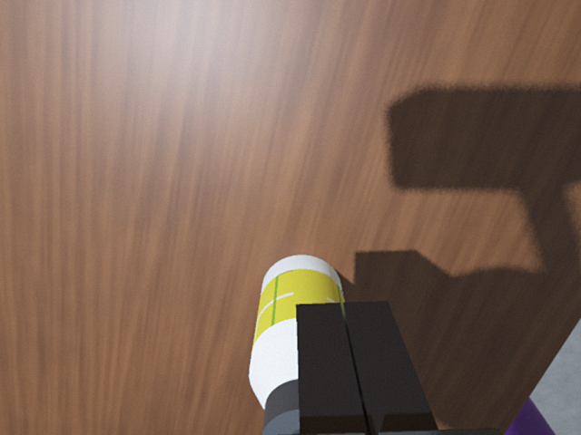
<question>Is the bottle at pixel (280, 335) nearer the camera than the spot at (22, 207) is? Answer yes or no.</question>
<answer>yes</answer>
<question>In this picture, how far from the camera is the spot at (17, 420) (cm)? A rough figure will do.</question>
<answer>about 26 centimetres</answer>
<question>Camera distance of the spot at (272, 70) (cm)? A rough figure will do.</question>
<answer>about 17 centimetres</answer>
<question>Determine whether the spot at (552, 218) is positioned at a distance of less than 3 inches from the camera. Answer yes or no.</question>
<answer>no</answer>
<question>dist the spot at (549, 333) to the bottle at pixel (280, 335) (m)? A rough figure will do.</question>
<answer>about 0.18 metres</answer>
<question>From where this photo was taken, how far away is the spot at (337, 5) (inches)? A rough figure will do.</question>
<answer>about 6 inches</answer>
